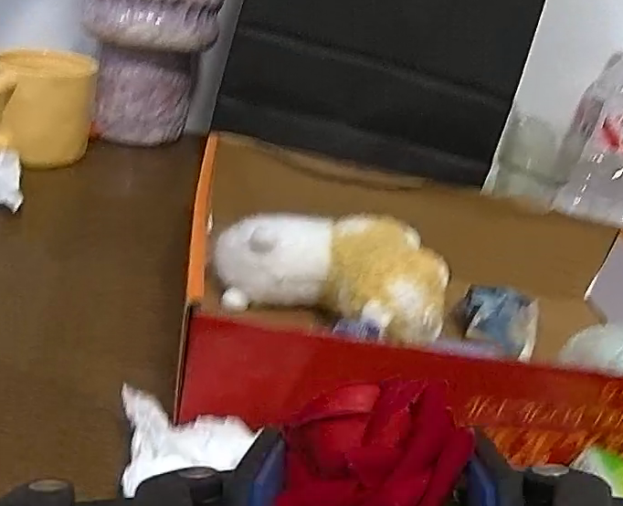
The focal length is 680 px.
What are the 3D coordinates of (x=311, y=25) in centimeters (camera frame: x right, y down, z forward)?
(-0.3, -20.0, 57.9)

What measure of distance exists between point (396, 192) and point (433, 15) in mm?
194

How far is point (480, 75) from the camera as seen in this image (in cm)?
58.7

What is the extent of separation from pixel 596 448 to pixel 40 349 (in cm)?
27.9

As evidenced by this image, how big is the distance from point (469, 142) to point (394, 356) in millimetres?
391

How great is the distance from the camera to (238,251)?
389 millimetres

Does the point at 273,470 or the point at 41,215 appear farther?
the point at 41,215

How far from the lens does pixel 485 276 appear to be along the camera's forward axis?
0.521 meters

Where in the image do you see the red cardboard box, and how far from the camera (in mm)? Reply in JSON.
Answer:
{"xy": [471, 385], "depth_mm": 276}

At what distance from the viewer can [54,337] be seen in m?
0.333

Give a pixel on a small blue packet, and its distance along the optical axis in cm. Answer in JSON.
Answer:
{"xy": [499, 310], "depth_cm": 42.9}

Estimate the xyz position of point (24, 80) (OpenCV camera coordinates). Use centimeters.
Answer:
(-22.8, -13.5, 49.4)

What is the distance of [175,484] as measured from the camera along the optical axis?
0.099m

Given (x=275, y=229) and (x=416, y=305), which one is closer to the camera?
(x=416, y=305)

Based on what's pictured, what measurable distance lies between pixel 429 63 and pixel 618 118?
23.0 centimetres

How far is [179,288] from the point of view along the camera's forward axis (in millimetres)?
411

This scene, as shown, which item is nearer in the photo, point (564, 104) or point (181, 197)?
point (181, 197)

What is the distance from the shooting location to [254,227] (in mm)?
394

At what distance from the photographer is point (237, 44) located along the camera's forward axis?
58.3 cm
